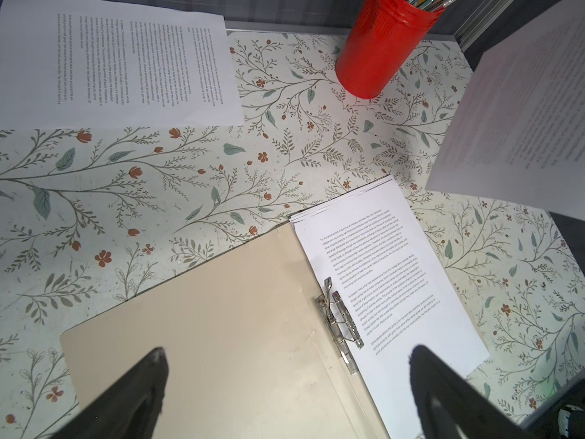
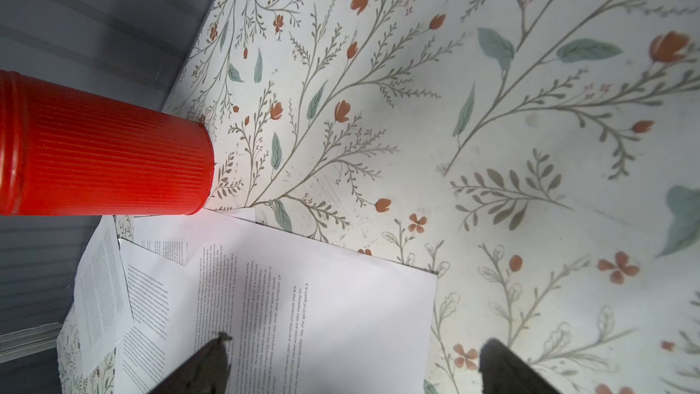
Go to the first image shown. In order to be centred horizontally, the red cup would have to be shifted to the left.
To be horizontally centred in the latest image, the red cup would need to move right.
